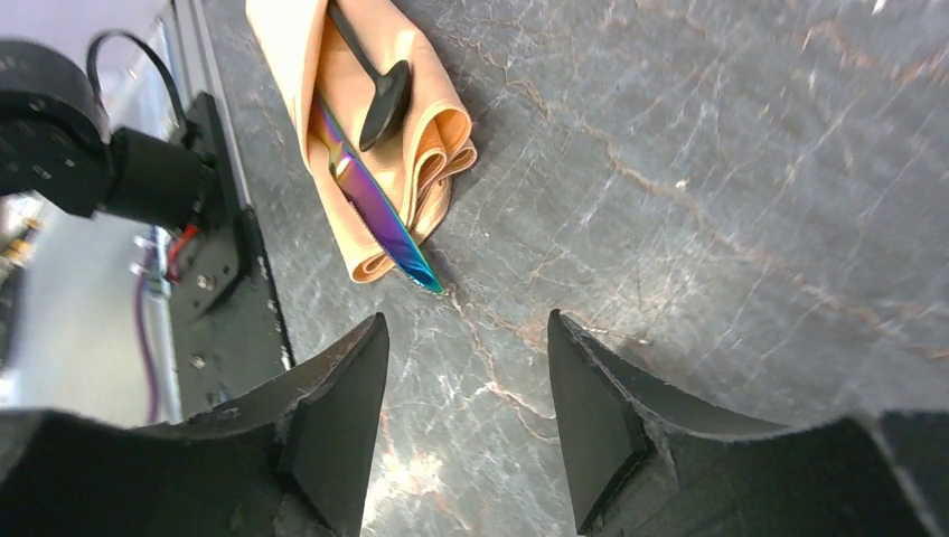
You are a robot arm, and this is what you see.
Sorting the iridescent knife at 357,184 and the black spoon at 393,83 by pixel row counted from the top, smallest first, which ends up first in the list: the black spoon at 393,83 or the iridescent knife at 357,184? The black spoon
If the photo were rotated 90 degrees clockwise, which would be further left: the black spoon at 393,83 or the iridescent knife at 357,184? The iridescent knife
